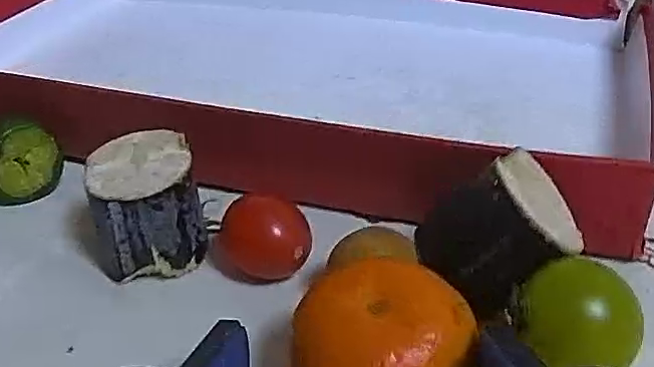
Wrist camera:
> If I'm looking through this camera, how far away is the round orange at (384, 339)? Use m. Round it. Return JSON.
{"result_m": 0.15}
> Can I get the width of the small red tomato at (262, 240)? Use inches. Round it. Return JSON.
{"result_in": 1}
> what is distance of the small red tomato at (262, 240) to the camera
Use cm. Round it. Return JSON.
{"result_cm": 21}
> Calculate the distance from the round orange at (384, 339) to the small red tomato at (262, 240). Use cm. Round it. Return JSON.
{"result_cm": 7}
